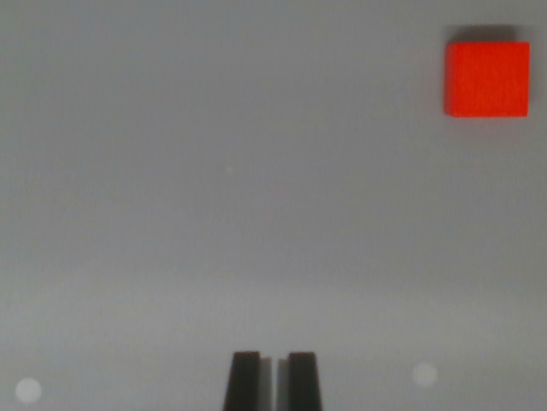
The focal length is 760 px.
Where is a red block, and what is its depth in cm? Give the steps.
Location: (487, 73)
Endpoints: (446, 79), (528, 79)
Span in the image = 528 - 446 = 82 px
Actual span ≈ 4.7 cm
Depth = focal length * actual span / span in the image = 760 * 4.7 / 82 = 43.6 cm
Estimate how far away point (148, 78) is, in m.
0.464
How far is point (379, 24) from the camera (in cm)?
46.9
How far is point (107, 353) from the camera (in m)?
0.470
